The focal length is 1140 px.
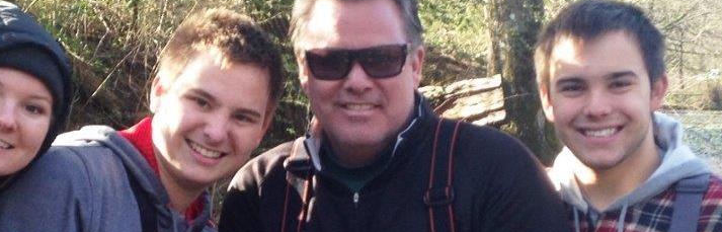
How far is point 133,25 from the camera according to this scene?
9634 millimetres

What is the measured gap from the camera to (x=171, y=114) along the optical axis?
3.83m

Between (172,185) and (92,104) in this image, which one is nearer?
(172,185)

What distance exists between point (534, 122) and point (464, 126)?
26.3 feet

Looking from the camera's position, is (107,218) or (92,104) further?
(92,104)

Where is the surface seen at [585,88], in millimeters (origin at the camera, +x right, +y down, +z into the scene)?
(745, -91, 3908)

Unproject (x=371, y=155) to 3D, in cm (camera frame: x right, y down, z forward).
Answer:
(3, 13, 388)

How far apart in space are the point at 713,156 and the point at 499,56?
365 cm

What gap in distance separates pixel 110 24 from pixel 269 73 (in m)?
5.99

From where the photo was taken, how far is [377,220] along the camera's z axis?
3.75m

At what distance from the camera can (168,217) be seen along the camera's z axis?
382cm

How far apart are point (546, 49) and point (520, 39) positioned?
7.43 meters

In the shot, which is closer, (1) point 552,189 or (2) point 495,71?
(1) point 552,189

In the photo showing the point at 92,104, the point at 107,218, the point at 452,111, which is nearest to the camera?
the point at 107,218

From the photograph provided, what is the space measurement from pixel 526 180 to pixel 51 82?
59.3 inches

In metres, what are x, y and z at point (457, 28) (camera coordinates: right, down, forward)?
(0.93, -0.85, 11.29)

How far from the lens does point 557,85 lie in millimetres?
3987

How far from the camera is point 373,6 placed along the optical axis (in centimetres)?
388

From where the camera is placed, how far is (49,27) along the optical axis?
8.51m

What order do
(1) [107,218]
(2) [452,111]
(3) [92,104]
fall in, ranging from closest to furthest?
(1) [107,218] < (3) [92,104] < (2) [452,111]

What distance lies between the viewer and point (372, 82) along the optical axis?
3.85 meters

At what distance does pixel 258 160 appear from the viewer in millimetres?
4159

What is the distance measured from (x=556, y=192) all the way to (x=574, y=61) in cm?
46
